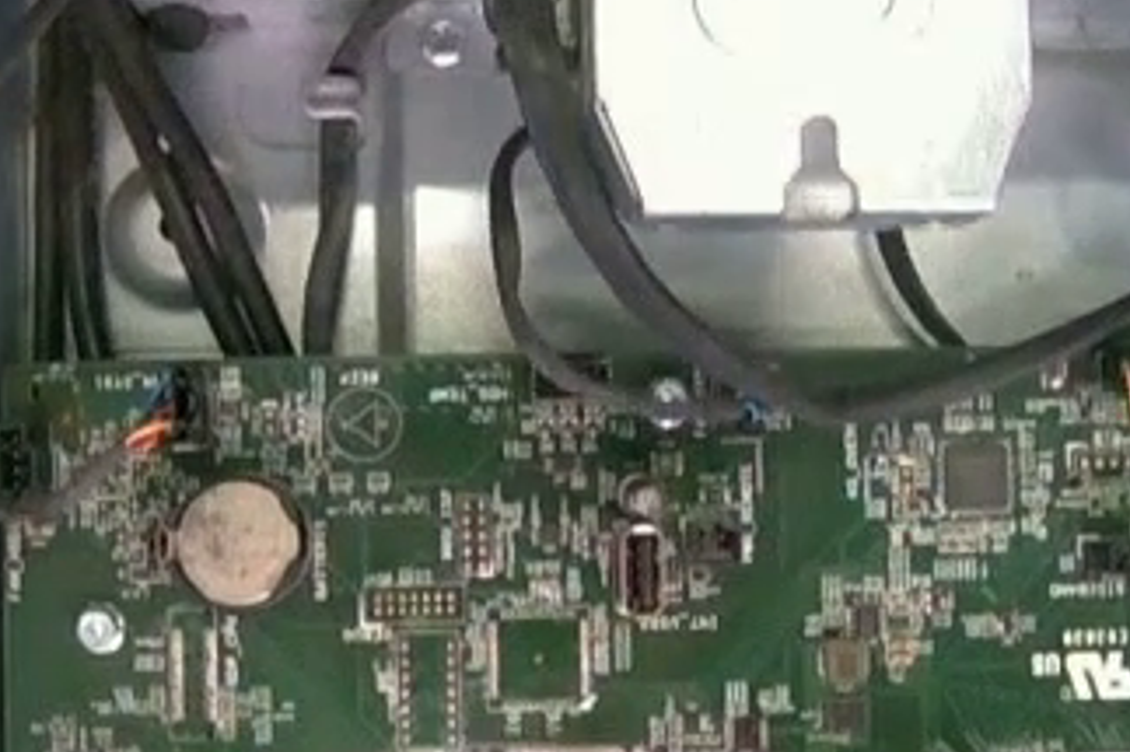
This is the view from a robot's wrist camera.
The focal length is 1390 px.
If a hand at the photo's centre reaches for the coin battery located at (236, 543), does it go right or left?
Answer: left
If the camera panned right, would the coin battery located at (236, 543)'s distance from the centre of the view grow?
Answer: yes
